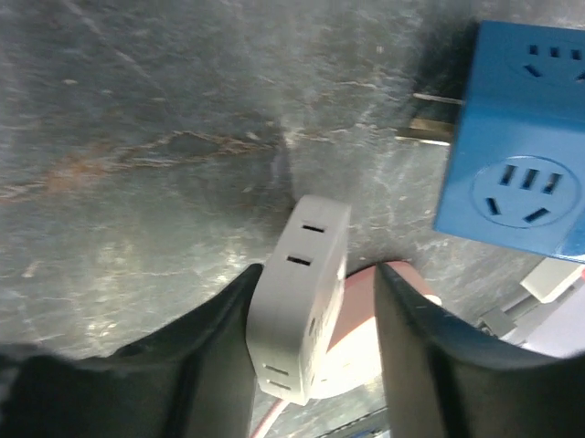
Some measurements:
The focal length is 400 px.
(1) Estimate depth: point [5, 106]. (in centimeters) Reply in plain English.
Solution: Close to 9.4 centimetres.
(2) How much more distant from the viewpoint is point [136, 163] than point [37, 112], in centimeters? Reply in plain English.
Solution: 2.0 centimetres farther.
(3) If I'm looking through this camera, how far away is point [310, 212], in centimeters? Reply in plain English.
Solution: The camera is 13.5 centimetres from point [310, 212].
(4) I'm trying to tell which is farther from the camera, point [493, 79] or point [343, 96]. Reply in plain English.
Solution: Farther: point [343, 96]
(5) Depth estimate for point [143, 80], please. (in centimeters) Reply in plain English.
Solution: Point [143, 80] sits about 10.3 centimetres away.
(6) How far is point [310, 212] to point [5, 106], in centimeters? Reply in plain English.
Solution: They're about 8.5 centimetres apart.
